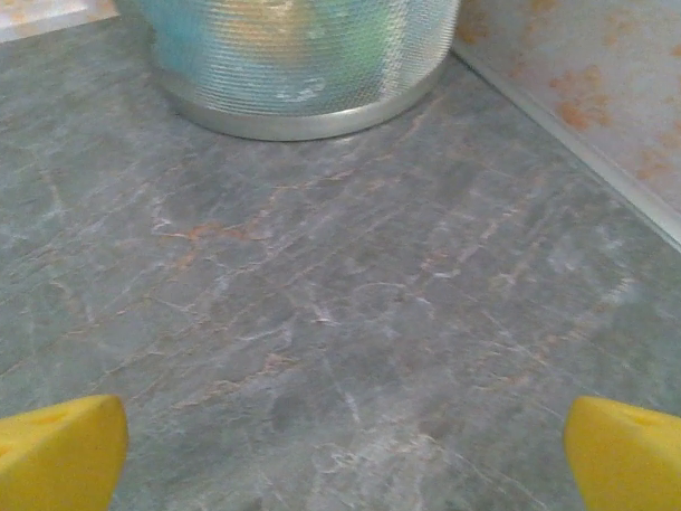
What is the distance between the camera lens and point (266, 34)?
20.9 cm

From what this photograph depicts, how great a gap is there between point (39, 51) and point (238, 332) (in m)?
0.30

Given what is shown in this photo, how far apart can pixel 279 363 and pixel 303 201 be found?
9.0 centimetres

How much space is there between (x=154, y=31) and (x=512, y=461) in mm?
264

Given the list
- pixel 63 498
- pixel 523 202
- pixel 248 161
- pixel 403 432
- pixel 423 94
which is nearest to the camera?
pixel 63 498

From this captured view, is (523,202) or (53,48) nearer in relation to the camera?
(523,202)

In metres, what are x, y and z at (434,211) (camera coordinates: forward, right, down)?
(0.226, 0.049, -0.023)

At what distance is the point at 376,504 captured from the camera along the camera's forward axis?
15.0 cm

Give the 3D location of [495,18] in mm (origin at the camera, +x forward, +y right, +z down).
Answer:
(364, 131, -201)

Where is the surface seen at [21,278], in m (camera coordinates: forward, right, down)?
(0.211, -0.154, 0.011)

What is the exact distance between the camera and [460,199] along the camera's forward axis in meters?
0.23

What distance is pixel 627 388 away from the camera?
6.70 inches

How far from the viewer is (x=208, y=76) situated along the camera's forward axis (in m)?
0.24

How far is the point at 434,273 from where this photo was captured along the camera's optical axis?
204 millimetres

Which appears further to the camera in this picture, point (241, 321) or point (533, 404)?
point (241, 321)

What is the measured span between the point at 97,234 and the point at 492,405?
0.673 feet

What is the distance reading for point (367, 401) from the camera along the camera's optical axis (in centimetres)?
17.1

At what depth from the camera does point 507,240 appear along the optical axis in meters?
0.21

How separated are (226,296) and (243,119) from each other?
11.1cm

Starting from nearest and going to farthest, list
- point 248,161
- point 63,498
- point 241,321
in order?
point 63,498 → point 241,321 → point 248,161

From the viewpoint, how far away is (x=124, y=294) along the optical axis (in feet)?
0.67

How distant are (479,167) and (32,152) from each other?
0.876 feet

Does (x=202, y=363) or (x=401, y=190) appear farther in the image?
(x=401, y=190)
